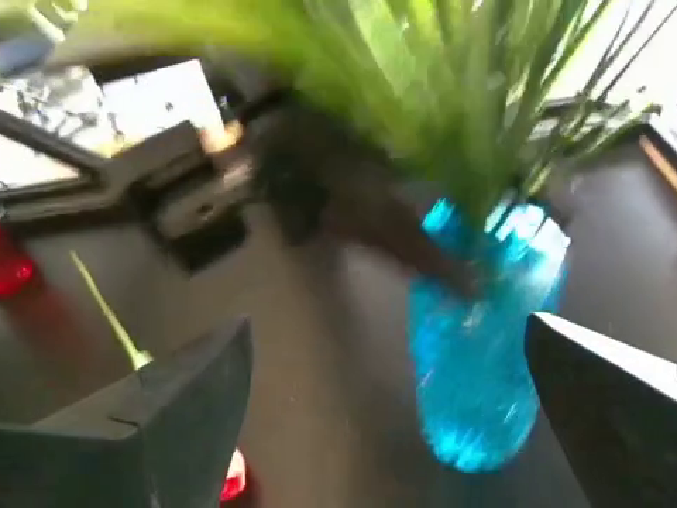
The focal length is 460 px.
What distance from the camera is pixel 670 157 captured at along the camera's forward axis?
388 mm

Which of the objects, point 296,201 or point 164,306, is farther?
point 164,306

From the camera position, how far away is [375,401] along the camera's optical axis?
29.9 cm

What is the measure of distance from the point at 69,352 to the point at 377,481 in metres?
0.278

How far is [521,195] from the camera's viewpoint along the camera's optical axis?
0.146 metres

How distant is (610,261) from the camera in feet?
1.103

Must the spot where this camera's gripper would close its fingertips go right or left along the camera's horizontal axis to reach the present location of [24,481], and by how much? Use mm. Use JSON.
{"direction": "left", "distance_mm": 43}

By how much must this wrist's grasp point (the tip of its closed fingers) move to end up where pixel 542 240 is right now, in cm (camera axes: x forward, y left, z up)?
(4.0, -5.2, 2.3)

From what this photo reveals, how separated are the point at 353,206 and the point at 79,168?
0.422 m

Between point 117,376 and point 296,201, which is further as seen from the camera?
point 117,376

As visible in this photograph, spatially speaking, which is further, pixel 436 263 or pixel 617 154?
pixel 617 154

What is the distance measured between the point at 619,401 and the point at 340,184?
3.80 inches

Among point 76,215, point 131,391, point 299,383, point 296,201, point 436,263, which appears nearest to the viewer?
point 131,391

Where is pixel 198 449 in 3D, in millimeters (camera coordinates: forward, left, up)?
(75, 23, -32)

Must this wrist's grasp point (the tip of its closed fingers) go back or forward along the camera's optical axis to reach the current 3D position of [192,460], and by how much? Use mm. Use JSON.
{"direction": "back", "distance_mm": 35}

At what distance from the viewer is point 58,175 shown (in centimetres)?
56.4

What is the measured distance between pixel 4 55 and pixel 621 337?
8.676 ft

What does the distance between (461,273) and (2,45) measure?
8.958 feet

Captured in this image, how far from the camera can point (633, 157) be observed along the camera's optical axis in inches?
16.16

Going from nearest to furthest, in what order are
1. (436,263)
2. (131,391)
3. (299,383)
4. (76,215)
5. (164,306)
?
(131,391), (436,263), (299,383), (164,306), (76,215)

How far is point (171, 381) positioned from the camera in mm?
70

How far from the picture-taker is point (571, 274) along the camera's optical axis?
335mm

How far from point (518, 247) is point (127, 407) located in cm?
12.5

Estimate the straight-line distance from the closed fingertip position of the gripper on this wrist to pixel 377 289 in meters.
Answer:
0.256

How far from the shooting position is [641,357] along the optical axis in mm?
79

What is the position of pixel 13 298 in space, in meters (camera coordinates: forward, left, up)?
(0.451, 0.313, -0.043)

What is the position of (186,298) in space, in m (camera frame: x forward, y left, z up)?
(0.401, 0.131, -0.038)
